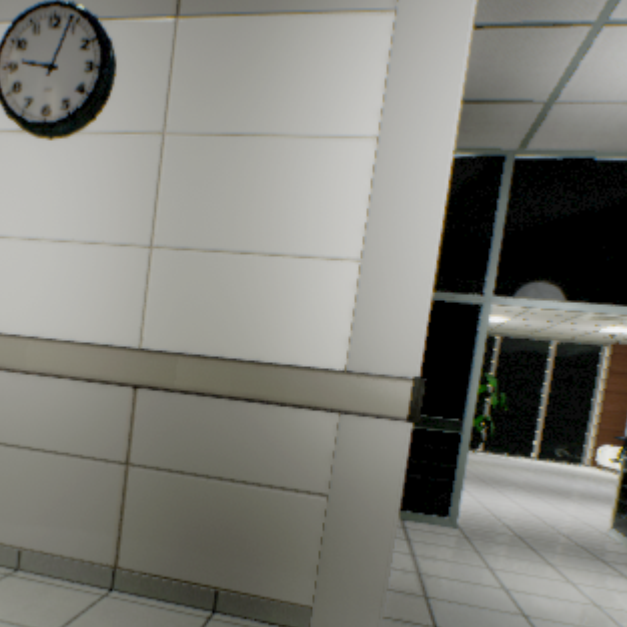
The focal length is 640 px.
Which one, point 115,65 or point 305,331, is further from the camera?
point 115,65

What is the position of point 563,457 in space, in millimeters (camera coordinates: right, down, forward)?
(6629, 4074, 18583)

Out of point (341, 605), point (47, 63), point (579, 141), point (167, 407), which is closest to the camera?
point (341, 605)

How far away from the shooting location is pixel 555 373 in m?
18.9

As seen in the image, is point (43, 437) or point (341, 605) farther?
point (43, 437)

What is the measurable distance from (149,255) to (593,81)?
3471mm

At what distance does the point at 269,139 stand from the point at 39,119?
1074 millimetres

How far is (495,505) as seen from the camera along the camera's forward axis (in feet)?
25.4

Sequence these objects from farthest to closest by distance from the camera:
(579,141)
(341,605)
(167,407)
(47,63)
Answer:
(579,141) → (47,63) → (167,407) → (341,605)

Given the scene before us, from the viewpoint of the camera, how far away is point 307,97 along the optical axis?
9.75 ft

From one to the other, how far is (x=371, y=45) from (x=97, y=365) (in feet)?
5.79

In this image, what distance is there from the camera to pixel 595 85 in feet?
16.6

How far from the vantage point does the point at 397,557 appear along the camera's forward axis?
4328 mm

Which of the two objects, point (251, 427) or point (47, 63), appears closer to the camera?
point (251, 427)

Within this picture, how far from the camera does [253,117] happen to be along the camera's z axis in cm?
298

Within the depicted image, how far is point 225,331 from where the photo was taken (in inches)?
113

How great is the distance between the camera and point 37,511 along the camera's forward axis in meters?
2.81

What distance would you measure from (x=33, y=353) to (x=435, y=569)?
2.89 m

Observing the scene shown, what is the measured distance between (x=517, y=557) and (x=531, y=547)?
56cm

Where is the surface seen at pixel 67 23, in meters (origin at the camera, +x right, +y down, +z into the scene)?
(-1.13, -1.29, 3.04)

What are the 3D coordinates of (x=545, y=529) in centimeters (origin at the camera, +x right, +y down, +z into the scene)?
(222, 215, 650)

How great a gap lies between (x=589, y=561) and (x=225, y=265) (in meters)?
4.06

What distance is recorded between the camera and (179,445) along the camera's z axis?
9.22 ft
